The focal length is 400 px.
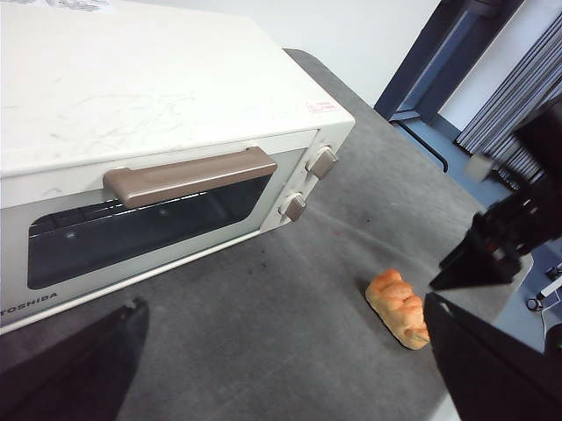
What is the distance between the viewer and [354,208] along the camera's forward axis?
2.262ft

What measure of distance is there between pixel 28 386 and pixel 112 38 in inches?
13.03

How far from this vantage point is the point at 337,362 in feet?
1.50

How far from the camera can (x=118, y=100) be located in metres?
0.28

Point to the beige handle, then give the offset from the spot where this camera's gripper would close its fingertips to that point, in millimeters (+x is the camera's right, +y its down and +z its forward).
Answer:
(189, 175), offset (-70, -54, 155)

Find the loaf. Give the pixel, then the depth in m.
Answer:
[399,307], 0.509 m

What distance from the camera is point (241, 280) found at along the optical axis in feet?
1.57

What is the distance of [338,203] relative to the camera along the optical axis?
67.7 cm

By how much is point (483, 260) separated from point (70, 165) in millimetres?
392

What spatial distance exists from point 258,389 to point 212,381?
0.05m

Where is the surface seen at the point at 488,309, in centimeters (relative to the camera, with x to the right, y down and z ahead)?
(32.9, 16.2, 65.7)

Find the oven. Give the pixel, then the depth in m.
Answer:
(159,115), 0.290 m

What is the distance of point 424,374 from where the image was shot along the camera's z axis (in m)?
0.50

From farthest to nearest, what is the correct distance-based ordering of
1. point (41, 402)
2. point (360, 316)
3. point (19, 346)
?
1. point (360, 316)
2. point (19, 346)
3. point (41, 402)

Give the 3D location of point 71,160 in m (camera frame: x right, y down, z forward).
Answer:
(-0.124, -0.029, 0.230)

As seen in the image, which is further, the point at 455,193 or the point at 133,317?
the point at 455,193

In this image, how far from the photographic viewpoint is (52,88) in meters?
0.26

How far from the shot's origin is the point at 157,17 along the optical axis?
1.308 ft

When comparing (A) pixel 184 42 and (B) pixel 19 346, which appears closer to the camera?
(B) pixel 19 346

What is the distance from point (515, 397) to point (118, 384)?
0.309ft
